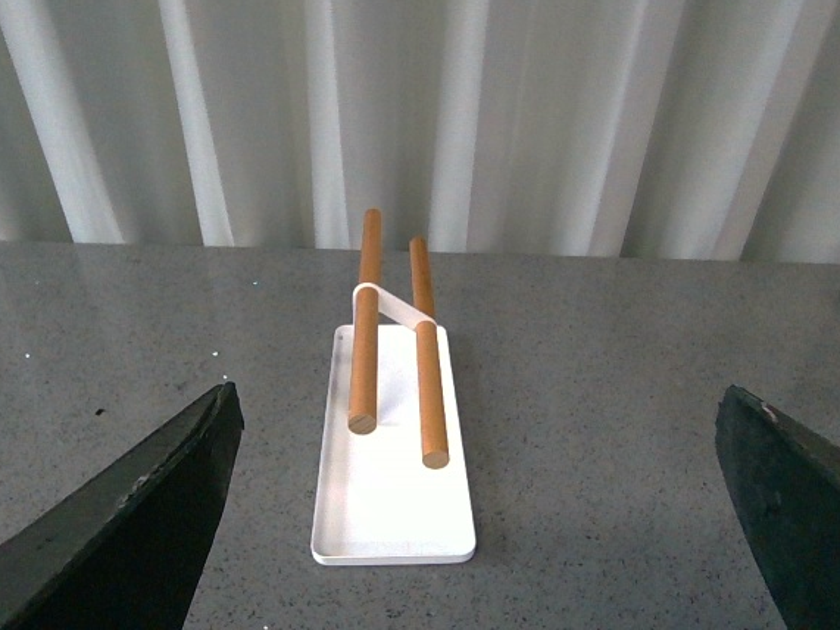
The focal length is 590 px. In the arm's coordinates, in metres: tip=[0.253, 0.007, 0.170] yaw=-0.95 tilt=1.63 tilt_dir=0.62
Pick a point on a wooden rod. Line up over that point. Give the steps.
Wooden rod: pixel (434, 434)
Spot straight below the gripper: below the picture
Error right in the picture ≈ 0.004 m
Error up in the picture ≈ 0.168 m
Picture right, in the arm's axes = (cos(yaw), sin(yaw)) = (cos(-0.95), sin(-0.95)) = (0.582, -0.813)
Picture up, in the arm's axes = (-sin(yaw), cos(yaw)) = (0.813, 0.582)
Move = error right × picture right + error up × picture up = 0.004 × (0.582, -0.813) + 0.168 × (0.813, 0.582) = (0.139, 0.095) m
Target = tip + move = (0.253, 0.007) + (0.139, 0.095) = (0.392, 0.102) m
Length of the move = √(0.139² + 0.095²) = 0.168 m
Lined up to begin with (within 0.02 m)? 0.168 ≥ 0.02, so no
